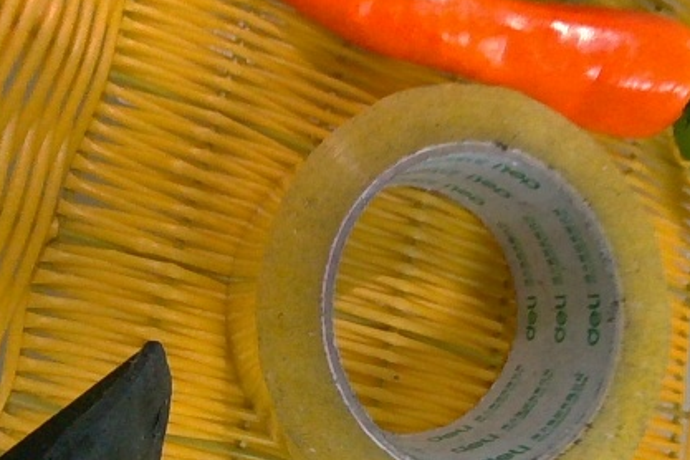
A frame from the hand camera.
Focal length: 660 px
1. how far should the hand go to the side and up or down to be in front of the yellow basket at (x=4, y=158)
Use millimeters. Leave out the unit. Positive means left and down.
(92, -9)
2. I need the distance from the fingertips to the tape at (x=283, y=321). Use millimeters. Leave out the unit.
45
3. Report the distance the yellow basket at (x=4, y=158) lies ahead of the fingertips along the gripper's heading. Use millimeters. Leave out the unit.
60
